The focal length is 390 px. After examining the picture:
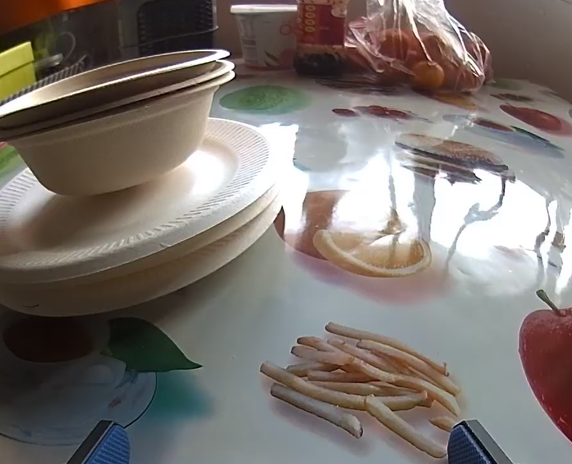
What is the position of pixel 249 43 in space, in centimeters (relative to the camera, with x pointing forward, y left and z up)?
(49.1, 4.8, 26.0)

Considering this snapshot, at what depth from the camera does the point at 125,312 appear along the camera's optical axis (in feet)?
0.491

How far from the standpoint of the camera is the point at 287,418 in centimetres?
11.2

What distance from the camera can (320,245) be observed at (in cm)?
18.3

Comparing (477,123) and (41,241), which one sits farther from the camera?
(477,123)

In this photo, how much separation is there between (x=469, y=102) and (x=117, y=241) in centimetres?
42.5

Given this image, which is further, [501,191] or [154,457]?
[501,191]

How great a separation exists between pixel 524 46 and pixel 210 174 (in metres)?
0.684

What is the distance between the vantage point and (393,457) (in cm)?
10.0

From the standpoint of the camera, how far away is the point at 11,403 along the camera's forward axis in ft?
0.368

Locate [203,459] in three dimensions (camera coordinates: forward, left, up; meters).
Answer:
(0.100, 0.025, -0.066)

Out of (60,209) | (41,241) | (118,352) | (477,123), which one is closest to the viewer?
(118,352)

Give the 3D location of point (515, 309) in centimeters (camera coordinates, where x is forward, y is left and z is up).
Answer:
(15.0, -10.1, -3.0)

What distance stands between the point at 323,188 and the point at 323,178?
0.50 inches

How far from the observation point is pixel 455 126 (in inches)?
13.21

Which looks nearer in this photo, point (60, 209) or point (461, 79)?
point (60, 209)

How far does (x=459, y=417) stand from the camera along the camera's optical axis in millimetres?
110

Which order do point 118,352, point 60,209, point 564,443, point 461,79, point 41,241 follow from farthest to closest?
point 461,79
point 60,209
point 41,241
point 118,352
point 564,443

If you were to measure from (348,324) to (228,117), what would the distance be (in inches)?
9.52

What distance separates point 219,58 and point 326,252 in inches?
4.05

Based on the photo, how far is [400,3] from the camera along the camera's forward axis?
436 mm

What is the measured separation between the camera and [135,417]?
0.112 metres

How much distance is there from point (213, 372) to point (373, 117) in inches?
10.91
